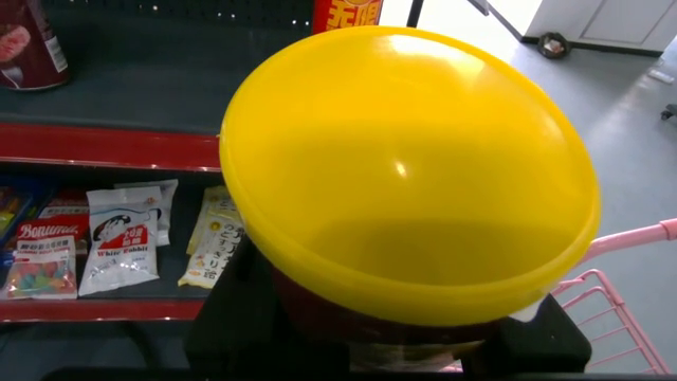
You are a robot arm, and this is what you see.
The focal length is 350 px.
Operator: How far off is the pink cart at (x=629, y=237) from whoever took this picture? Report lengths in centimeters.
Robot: 47.9cm
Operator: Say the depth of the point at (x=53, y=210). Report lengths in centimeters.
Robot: 72.6cm
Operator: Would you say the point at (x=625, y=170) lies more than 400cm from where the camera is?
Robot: no
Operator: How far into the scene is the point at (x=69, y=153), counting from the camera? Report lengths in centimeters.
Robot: 35.9cm
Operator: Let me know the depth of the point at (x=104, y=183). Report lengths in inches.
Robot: 31.9in
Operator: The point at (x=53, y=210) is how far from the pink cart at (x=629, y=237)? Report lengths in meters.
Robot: 1.035m
